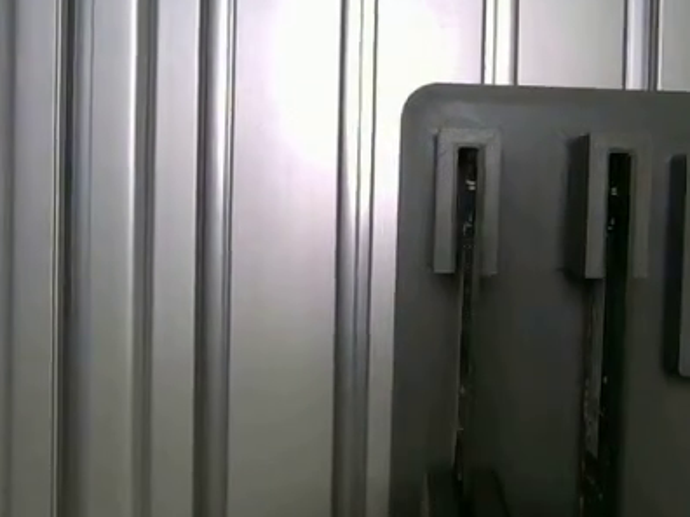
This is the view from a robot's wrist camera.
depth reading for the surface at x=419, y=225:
18.2 centimetres.
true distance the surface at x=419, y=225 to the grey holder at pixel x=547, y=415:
6.2 centimetres.
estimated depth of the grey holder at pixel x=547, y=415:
18.2 centimetres.
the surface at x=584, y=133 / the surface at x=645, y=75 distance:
2.9 centimetres.
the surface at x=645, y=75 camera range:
18.4 centimetres.
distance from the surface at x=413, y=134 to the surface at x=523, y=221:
3.7 centimetres.
